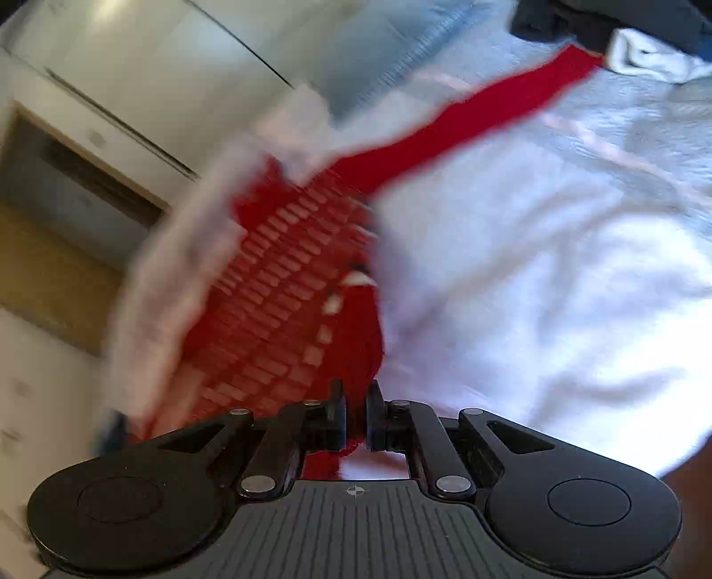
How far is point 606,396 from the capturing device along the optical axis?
18.2 cm

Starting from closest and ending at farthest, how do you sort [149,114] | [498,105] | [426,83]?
[498,105] → [426,83] → [149,114]

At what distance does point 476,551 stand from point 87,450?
220.3 cm

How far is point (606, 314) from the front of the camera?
7.71 inches

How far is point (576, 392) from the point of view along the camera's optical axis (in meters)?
0.198

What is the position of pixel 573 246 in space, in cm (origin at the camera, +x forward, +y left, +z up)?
(23.2, -18.9, 5.0)

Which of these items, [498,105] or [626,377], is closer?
[626,377]

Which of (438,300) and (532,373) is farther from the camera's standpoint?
(438,300)

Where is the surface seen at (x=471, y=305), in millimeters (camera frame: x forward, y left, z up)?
(285, -109, 0)

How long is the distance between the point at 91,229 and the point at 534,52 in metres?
3.462

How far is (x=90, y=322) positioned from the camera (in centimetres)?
178.2

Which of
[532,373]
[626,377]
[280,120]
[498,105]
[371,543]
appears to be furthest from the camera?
[280,120]

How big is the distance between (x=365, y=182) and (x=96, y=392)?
2.181 metres

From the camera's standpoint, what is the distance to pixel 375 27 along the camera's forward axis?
21.74 inches

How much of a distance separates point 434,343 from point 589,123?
31.5cm

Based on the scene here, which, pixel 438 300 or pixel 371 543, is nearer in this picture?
pixel 371 543

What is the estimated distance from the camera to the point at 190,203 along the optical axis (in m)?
0.834

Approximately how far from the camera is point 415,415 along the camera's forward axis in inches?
3.44

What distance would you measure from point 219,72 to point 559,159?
7.252ft

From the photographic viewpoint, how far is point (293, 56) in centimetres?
170.9

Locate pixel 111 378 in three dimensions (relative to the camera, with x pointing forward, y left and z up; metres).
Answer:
(1.014, 0.930, -0.284)

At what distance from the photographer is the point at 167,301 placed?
2.799 ft

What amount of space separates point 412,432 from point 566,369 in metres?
0.195
